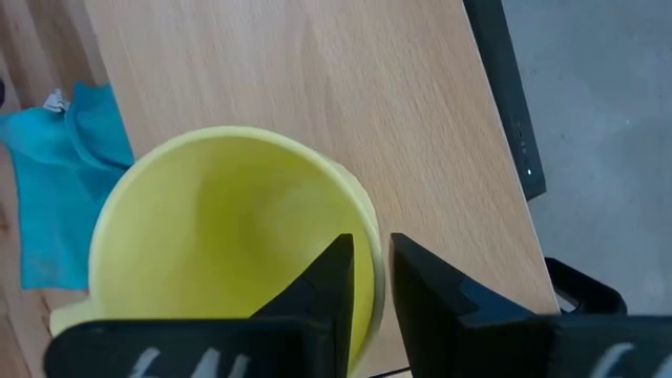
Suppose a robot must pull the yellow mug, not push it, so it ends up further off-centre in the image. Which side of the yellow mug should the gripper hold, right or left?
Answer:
Left.
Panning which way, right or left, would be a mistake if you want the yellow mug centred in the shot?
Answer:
Right.
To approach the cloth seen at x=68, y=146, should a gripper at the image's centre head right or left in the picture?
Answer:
Left.
